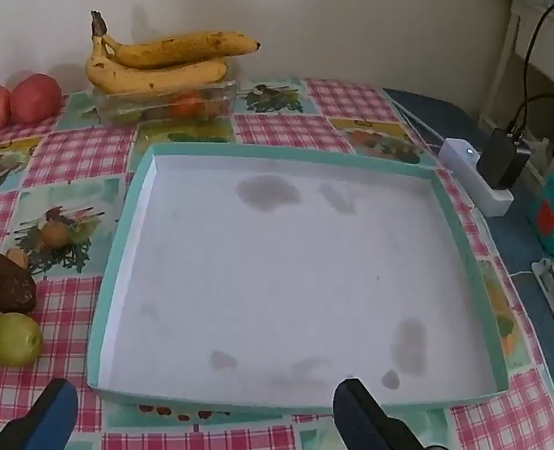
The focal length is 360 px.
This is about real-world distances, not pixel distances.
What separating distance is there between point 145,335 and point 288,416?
11.0 centimetres

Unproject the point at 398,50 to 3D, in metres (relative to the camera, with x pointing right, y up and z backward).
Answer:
(0.217, 0.300, -0.532)

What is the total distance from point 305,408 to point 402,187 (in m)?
0.250

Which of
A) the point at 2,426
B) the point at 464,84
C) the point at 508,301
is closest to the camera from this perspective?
the point at 2,426

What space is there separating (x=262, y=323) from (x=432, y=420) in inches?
5.65

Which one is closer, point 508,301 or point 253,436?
point 253,436

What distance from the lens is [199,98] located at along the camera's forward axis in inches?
14.96

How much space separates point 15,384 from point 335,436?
221 mm

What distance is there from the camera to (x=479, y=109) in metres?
0.623

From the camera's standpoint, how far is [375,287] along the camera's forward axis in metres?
0.273

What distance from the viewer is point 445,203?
326mm

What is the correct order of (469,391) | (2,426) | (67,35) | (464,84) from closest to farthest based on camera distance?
(2,426), (469,391), (67,35), (464,84)

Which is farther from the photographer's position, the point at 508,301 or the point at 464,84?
the point at 464,84

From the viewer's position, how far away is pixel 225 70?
0.411 m

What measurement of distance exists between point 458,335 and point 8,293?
345 mm

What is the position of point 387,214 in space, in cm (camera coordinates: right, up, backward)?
(10.6, 1.2, -33.2)

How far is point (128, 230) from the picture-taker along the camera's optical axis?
0.254 metres

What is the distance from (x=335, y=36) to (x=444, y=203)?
333mm

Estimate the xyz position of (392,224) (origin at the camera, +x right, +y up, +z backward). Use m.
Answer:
(0.110, 0.003, -0.324)

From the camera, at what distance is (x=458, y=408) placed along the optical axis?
0.213m

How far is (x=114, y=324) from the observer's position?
0.217 meters

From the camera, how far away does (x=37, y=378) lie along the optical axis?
7.24 inches

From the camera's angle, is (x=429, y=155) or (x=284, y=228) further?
(x=429, y=155)
